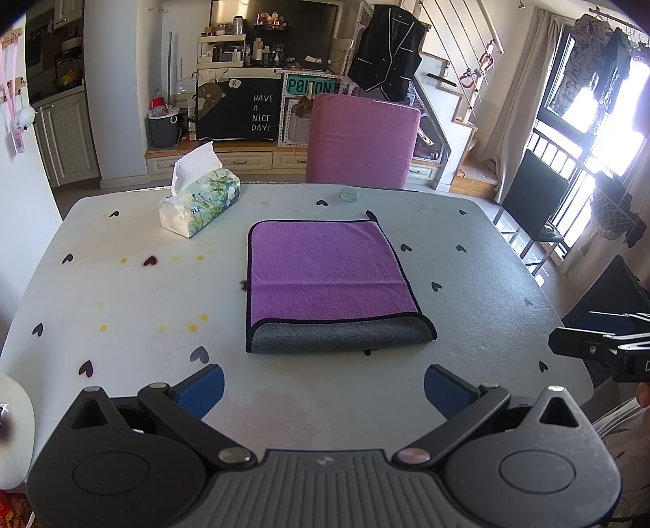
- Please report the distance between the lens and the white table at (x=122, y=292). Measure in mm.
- about 440mm
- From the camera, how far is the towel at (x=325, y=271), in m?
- about 0.538m
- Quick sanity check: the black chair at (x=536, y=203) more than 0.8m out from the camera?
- yes
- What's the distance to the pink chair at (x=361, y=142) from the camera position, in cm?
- about 181.7cm
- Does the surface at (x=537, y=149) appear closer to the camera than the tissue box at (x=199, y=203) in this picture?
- no
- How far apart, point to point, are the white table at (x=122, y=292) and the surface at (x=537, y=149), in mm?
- about 3355mm
